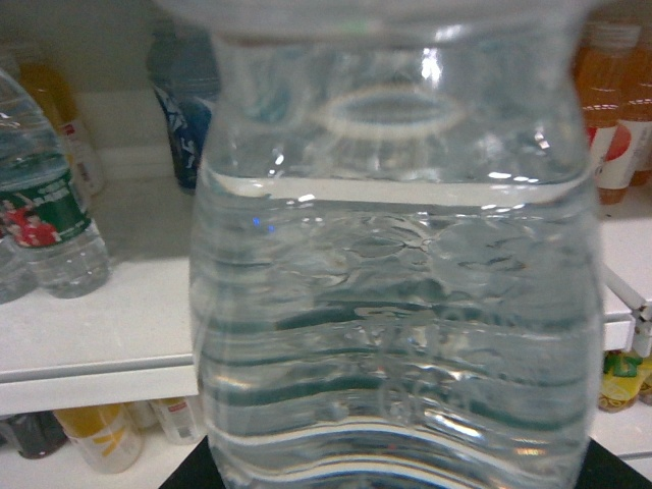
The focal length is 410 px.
(1) i need the depth for the spot at (166, 93)
In cm, please.
Solution: 45.5 centimetres.
(2) Could you estimate how far the spot at (136, 377) is from the camera? In cm, please.
Solution: 31.6 centimetres.
(3) How far does the camera sit from the spot at (20, 467)? In cm, please.
Solution: 54.0 centimetres.
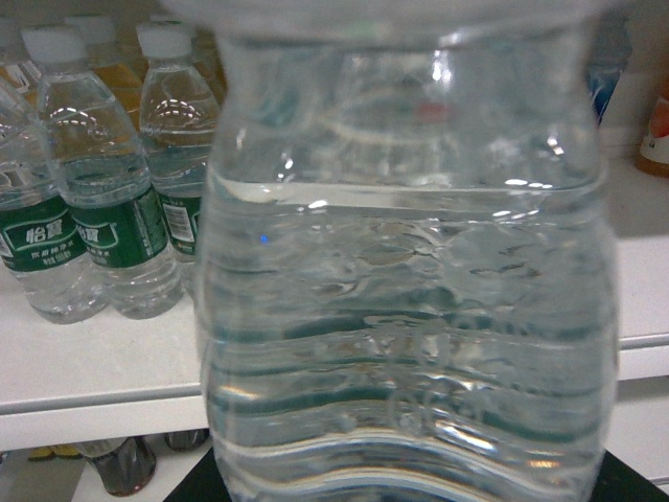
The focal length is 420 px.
(4) i need the depth for the spot at (122, 335)
In cm, please.
Solution: 34.8 centimetres.
(5) Could you estimate how far the spot at (29, 231) is from the camera? In cm, please.
Solution: 30.0 centimetres.
(6) How far does the camera sit from the spot at (49, 129)? In cm, please.
Solution: 26.8 centimetres.
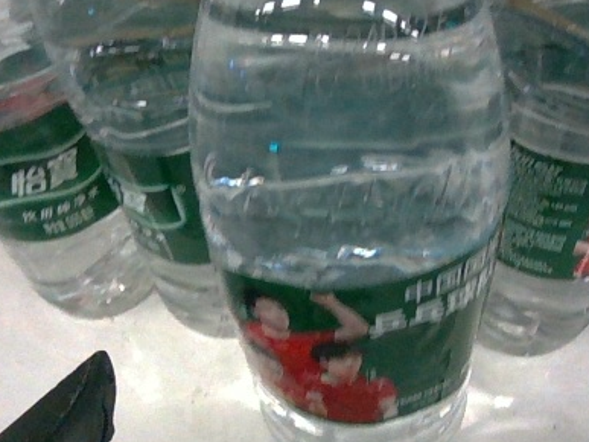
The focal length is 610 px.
(7) i need the depth for the spot at (178, 293)
In cm, please.
Solution: 24.7 centimetres.
(8) Could you estimate how far the spot at (230, 241) is from the camera? In cm, please.
Solution: 10.7 centimetres.
(9) How far does the camera sit from the spot at (201, 436)? In cm, please.
Solution: 24.1 centimetres.
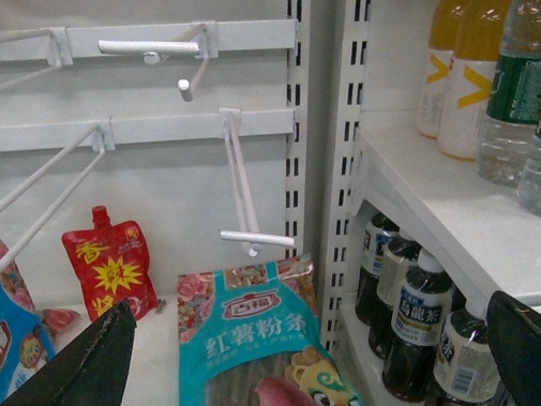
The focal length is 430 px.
(10) i need the depth for the spot at (242, 30)
In cm, please.
Solution: 46.6 centimetres.
(11) Could you estimate how far the spot at (298, 391) is from the camera? In cm, please.
Solution: 42.6 centimetres.
(12) How far does the camera sit from the spot at (26, 25)? In cm, please.
Solution: 44.6 centimetres.
